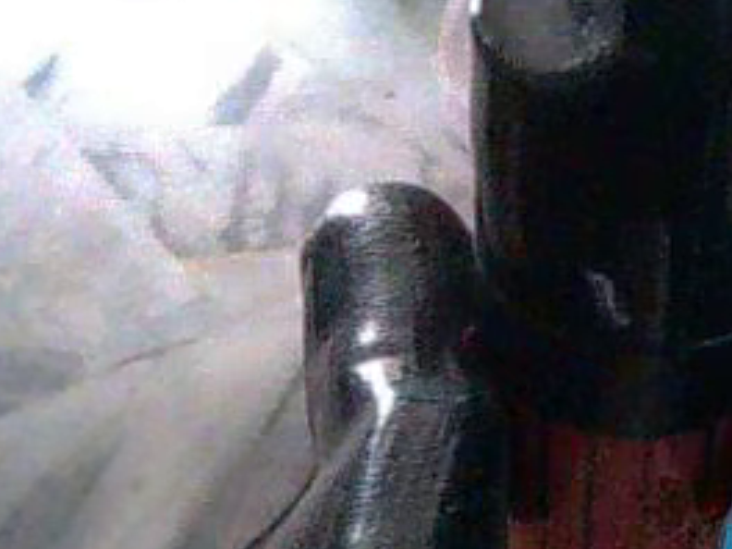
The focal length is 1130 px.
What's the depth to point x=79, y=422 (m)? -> 1.073 meters from the camera.
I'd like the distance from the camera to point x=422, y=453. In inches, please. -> I'd say 2.9 inches.
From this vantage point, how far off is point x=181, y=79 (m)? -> Estimated at 1.447 meters.
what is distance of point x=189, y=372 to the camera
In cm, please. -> About 109.6 centimeters from the camera.
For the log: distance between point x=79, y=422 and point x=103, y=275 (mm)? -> About 191 millimeters, straight-line.
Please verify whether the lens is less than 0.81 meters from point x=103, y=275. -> No.
